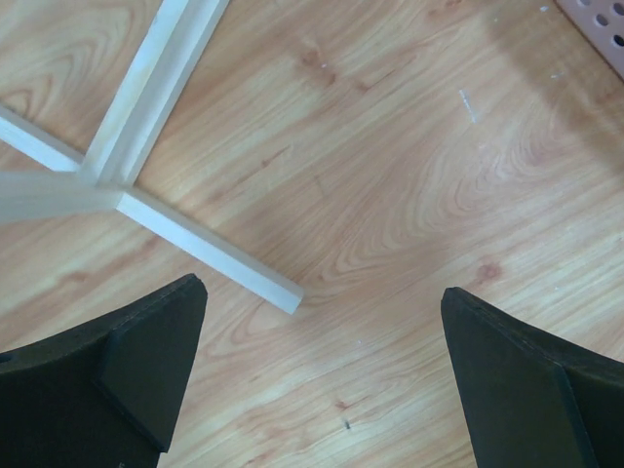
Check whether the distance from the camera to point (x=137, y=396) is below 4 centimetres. no
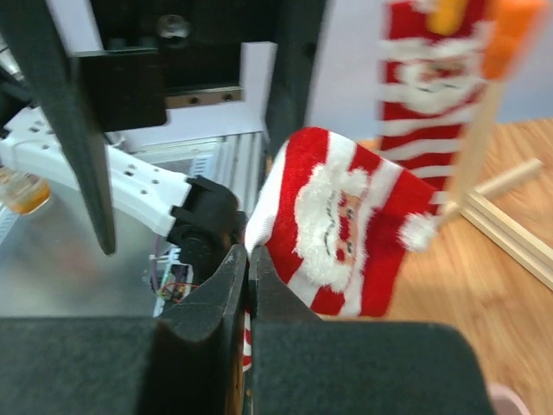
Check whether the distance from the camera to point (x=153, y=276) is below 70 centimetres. yes
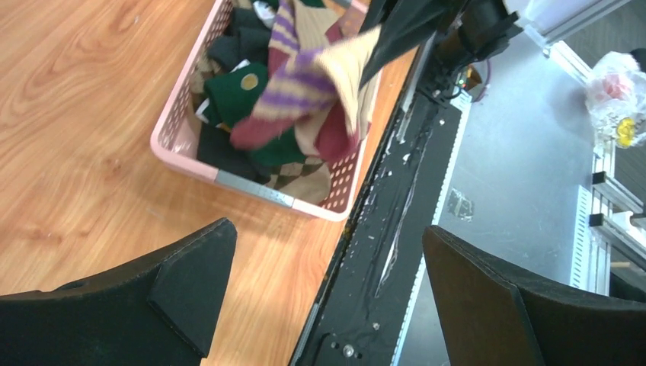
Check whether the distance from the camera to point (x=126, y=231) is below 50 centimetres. yes
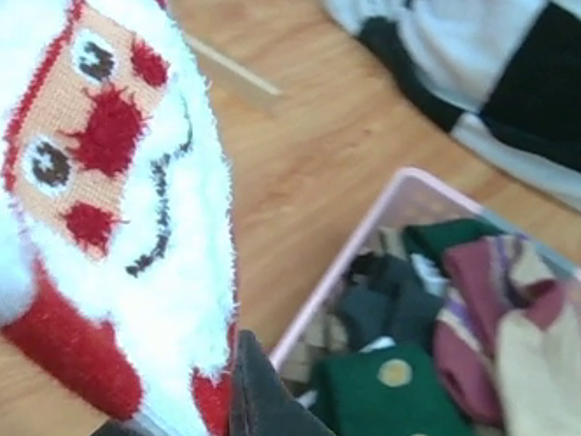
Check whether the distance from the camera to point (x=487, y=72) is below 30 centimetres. no
